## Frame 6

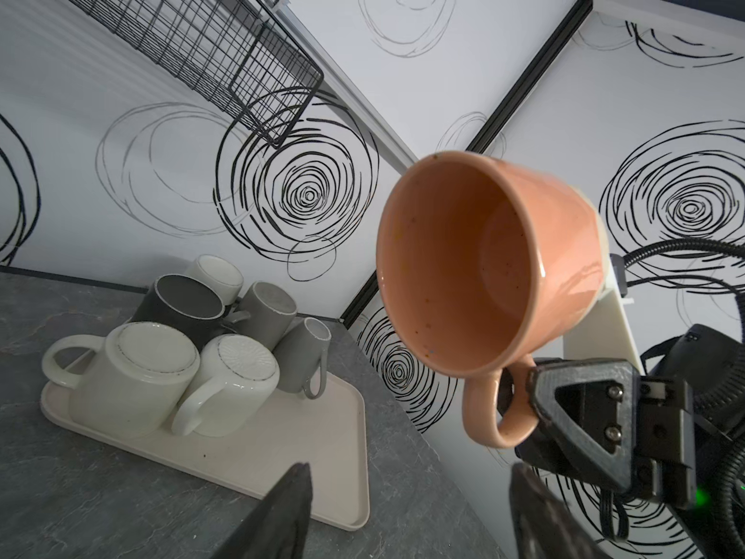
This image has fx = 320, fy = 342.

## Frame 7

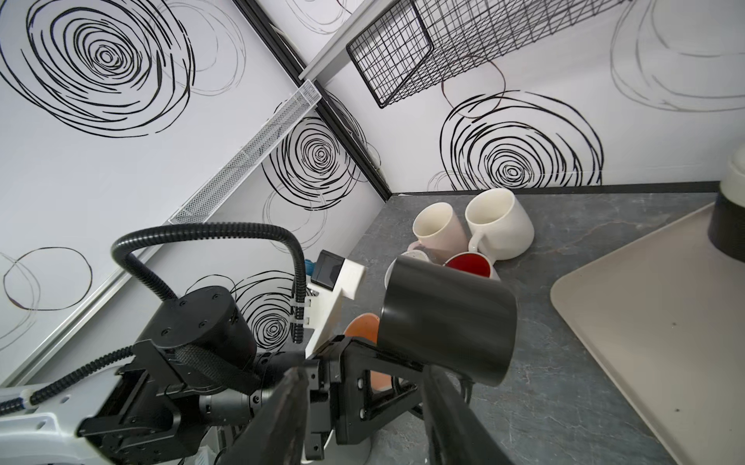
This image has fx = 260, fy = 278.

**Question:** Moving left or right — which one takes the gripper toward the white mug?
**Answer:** right

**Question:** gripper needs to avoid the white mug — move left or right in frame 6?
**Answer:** right

